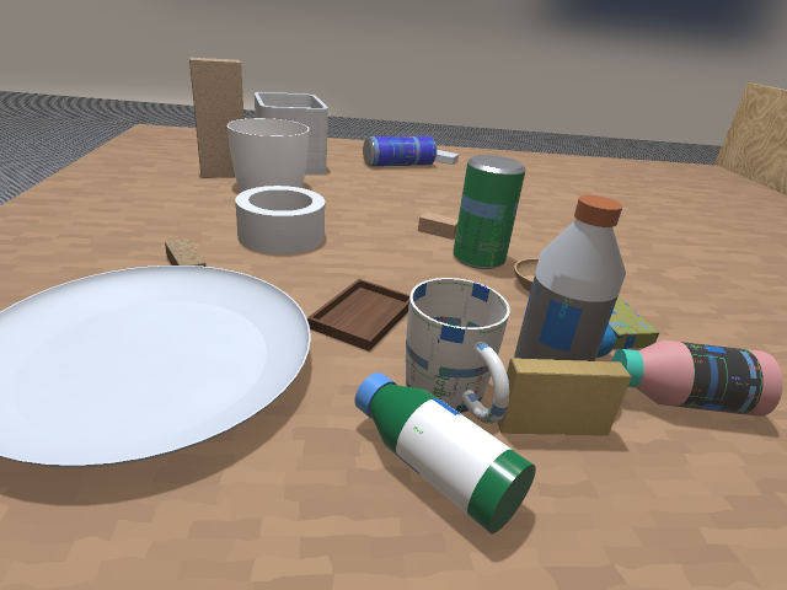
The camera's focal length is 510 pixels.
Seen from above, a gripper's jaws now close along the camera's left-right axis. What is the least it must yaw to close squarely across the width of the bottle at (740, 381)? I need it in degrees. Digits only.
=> 89
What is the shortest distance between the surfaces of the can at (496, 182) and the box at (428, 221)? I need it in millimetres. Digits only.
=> 27
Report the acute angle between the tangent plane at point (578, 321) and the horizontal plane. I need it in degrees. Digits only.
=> 90
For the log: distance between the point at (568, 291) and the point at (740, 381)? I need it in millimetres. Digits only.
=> 155
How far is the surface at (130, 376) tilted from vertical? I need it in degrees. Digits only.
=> 90
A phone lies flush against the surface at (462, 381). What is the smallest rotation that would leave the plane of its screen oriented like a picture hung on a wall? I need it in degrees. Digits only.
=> 4
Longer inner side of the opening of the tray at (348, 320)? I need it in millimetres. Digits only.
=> 88
